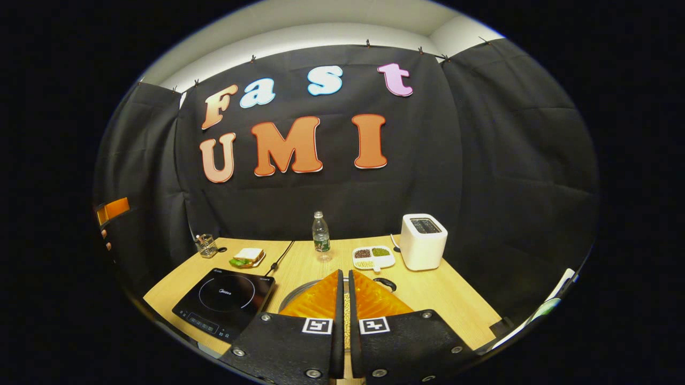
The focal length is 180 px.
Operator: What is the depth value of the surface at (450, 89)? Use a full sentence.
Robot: The camera depth at the surface at (450, 89) is 70.6 centimetres.
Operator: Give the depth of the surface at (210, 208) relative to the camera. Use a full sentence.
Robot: The surface at (210, 208) has a depth from the camera of 79.8 centimetres.
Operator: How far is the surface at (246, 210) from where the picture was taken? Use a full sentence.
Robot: The camera is separated from the surface at (246, 210) by 82.8 centimetres.
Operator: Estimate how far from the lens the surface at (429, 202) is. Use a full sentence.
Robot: In this image, the depth of the surface at (429, 202) is roughly 83.8 centimetres.
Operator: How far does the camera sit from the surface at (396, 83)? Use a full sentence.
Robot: The depth of the surface at (396, 83) is 73.8 centimetres.
